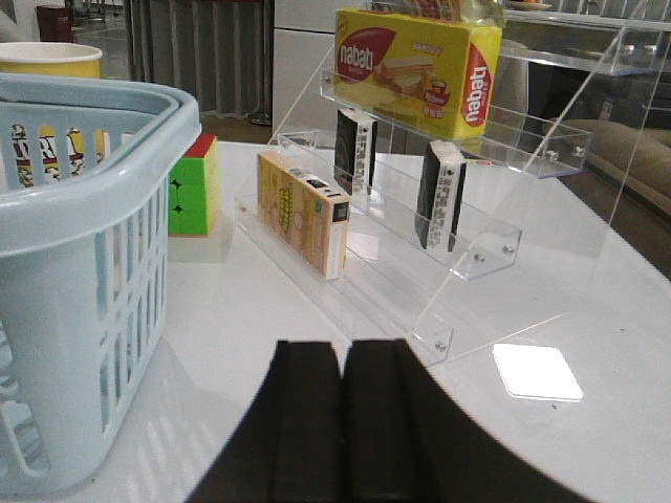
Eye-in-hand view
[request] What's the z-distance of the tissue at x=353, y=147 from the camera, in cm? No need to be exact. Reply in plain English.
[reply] The tissue at x=353, y=147 lies at roughly 48 cm from the camera.
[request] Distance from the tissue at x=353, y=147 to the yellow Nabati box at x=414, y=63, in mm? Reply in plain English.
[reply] The segment joining the yellow Nabati box at x=414, y=63 and the tissue at x=353, y=147 has a length of 91 mm.
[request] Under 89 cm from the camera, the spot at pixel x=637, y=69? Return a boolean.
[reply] true
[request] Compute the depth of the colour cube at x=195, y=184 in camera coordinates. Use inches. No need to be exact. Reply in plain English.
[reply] Looking through the camera, the colour cube at x=195, y=184 is about 21 in away.
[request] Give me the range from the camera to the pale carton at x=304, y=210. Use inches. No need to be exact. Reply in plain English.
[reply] From the viewpoint of this photo, the pale carton at x=304, y=210 is 20 in away.
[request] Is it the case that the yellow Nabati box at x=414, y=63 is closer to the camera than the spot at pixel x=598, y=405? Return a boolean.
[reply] false
